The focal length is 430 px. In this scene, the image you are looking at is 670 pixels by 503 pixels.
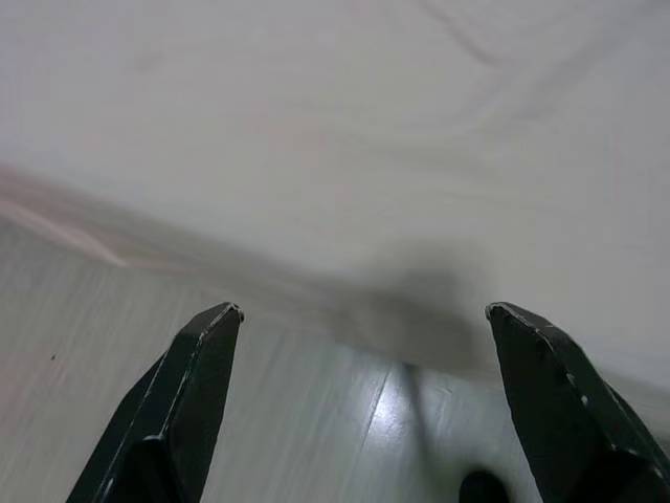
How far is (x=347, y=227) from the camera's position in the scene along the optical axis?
0.243 meters

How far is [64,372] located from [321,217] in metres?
0.770

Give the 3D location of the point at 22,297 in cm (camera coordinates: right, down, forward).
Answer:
(-63.0, 9.7, 84.9)

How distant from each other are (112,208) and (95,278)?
0.618 metres

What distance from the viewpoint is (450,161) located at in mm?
244

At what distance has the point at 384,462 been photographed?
2.019 ft

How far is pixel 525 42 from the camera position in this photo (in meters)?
0.263

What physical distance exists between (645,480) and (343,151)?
0.222 m

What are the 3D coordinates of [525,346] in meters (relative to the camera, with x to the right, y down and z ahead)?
(0.040, 0.021, 0.092)

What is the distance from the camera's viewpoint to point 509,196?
0.753 ft

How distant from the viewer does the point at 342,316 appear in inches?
10.19

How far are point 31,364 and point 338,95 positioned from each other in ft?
2.776

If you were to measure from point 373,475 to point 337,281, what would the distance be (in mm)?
486

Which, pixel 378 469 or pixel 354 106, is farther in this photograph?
pixel 378 469

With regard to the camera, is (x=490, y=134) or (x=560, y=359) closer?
(x=560, y=359)

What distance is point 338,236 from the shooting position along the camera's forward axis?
0.243 metres

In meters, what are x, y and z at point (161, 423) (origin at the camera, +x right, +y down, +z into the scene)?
(-0.027, 0.027, 0.066)

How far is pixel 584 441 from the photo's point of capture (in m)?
0.069

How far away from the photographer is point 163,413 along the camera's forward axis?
0.068 meters

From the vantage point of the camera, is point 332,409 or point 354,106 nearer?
point 354,106

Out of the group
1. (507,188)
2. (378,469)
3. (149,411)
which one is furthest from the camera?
(378,469)

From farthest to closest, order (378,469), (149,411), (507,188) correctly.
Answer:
(378,469) → (507,188) → (149,411)

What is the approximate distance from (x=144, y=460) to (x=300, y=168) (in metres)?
0.213
